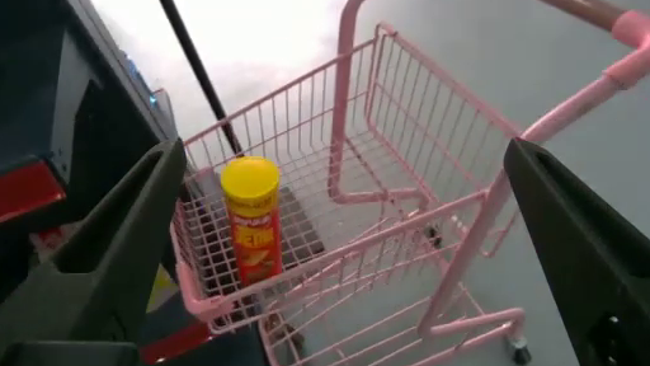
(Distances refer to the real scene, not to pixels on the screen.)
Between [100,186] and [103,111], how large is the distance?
0.551ft

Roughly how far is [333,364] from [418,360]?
0.705 ft

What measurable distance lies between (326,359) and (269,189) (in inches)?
30.07

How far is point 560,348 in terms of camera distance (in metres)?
1.098

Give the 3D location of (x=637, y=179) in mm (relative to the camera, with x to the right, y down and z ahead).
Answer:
(1029, -12, 1428)

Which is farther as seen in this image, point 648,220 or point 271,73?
point 271,73

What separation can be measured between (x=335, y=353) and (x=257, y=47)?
1.604 m

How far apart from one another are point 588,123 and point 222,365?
1.489 meters

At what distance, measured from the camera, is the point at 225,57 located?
7.006 ft

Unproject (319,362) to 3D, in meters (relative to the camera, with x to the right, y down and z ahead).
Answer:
(-0.018, 0.460, 1.098)

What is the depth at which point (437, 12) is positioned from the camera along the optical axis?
7.320ft

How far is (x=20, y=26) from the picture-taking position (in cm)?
56.4

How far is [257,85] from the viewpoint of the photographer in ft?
6.542

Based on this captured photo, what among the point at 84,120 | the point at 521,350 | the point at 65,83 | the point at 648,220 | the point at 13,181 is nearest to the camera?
the point at 13,181

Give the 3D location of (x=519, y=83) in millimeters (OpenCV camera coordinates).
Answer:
(830, -429, 1819)

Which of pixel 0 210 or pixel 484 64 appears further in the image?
pixel 484 64

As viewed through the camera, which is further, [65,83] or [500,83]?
[500,83]

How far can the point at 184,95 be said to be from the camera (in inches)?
75.46

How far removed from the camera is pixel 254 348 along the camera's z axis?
1.063 meters

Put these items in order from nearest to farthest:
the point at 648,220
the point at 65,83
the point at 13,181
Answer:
the point at 13,181, the point at 65,83, the point at 648,220

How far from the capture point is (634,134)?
1.536 m

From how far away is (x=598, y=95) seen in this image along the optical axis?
0.436 metres

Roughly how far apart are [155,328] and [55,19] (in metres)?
0.510
